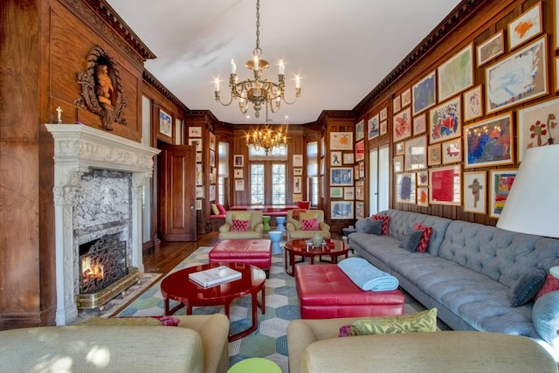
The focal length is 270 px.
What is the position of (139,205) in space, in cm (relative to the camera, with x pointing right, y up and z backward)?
(-213, -29, -410)

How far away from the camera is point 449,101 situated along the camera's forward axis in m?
3.62

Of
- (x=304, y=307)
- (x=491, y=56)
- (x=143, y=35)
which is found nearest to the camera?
(x=304, y=307)

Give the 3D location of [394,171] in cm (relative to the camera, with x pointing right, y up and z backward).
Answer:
(224, 29, -527)

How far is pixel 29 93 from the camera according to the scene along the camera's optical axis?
7.90ft

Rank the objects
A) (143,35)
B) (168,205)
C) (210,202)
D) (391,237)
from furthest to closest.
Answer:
(210,202)
(168,205)
(391,237)
(143,35)

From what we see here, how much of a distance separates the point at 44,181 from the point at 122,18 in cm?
218

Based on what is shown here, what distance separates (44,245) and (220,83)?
391cm

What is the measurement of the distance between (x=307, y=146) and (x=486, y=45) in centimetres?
633

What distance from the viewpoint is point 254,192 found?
30.9 feet

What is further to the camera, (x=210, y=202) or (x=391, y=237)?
(x=210, y=202)

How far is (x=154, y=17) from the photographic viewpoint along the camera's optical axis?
325 cm

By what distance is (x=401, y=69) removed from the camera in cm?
468

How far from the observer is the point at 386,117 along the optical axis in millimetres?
5578

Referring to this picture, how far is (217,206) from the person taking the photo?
26.3 feet

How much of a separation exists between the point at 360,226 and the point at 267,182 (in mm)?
4846

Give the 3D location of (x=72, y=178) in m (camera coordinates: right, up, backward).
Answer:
(-1.97, 0.08, -2.58)

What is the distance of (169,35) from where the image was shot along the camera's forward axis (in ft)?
11.9

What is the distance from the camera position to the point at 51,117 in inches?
99.0

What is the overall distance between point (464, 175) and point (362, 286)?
84.9 inches

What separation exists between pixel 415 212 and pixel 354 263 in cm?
230

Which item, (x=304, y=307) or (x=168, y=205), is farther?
(x=168, y=205)

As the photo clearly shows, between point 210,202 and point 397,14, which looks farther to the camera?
point 210,202
